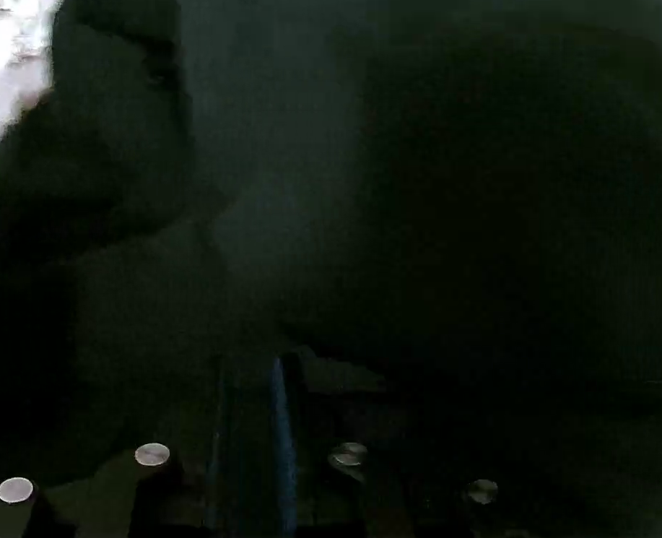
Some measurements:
How far is the spot at pixel <73, 58> to the spot at pixel <123, 77> (cm)?
4.7 cm
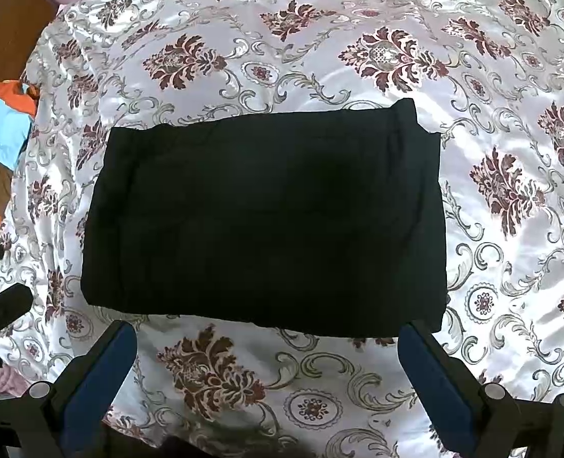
How far is the spot at pixel <179, 365> to the spot at pixel <355, 58> (cm)?
60.6 cm
